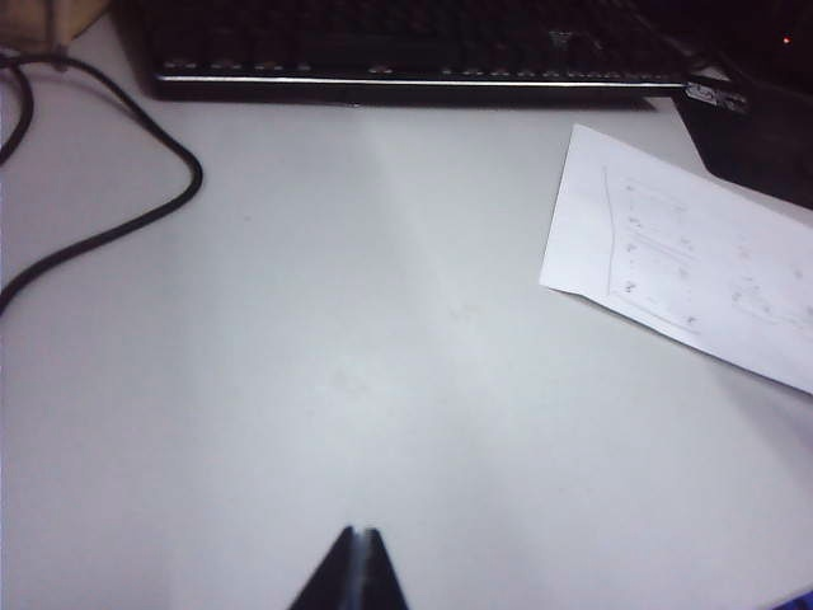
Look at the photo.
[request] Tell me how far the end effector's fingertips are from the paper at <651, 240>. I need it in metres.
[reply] 0.318 metres
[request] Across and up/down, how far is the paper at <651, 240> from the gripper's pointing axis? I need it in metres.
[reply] 0.152 metres to the right; 0.060 metres down
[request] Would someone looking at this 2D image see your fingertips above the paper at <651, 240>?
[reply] no
